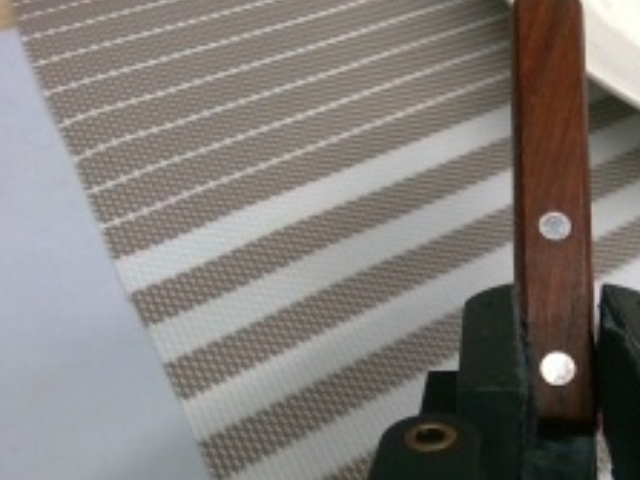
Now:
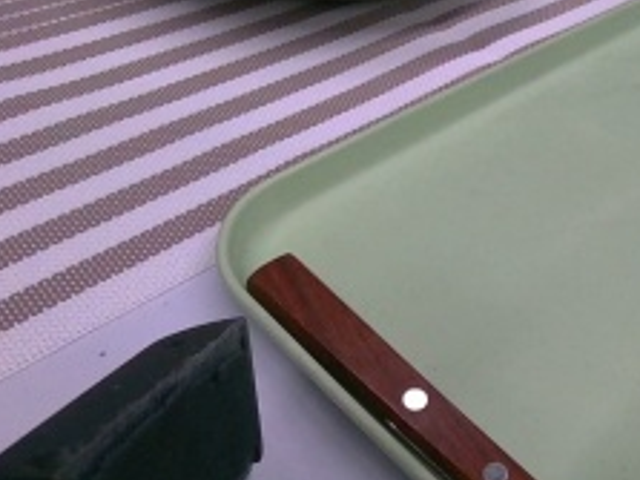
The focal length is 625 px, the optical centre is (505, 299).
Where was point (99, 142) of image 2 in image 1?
hidden
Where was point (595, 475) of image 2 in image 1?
out of view
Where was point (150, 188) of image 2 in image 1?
hidden
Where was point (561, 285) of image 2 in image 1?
out of view
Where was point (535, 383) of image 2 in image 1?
out of view
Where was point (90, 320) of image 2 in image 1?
out of view
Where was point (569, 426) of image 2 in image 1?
out of view
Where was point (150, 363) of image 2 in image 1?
on the gripper
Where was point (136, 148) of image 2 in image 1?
hidden
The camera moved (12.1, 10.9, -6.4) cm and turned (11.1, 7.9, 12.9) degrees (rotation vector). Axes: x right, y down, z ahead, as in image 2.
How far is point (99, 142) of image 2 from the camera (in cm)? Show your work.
In image 1: hidden, so can't triangulate
Depth by eye ≈ 22.0 cm
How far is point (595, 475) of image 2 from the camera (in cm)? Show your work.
In image 1: out of view, so can't triangulate
Depth by eye ≈ 16.0 cm
